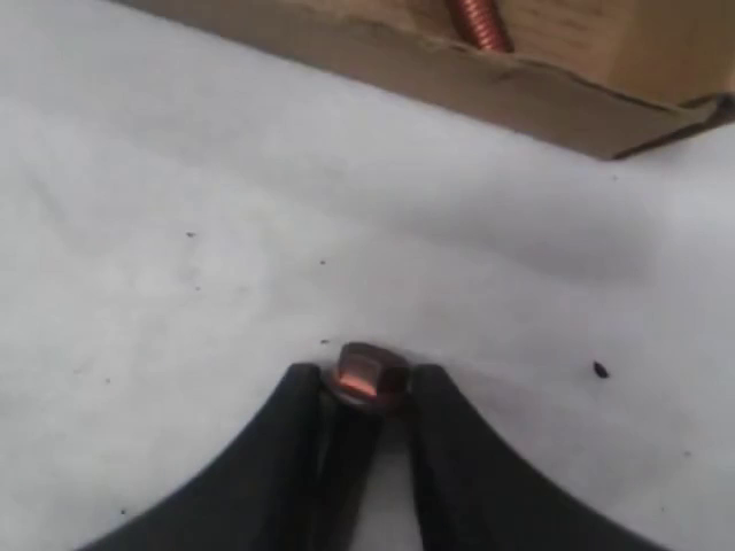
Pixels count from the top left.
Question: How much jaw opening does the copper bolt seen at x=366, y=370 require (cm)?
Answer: 1.5 cm

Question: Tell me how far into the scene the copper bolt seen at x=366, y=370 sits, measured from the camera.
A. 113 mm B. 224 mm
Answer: A.

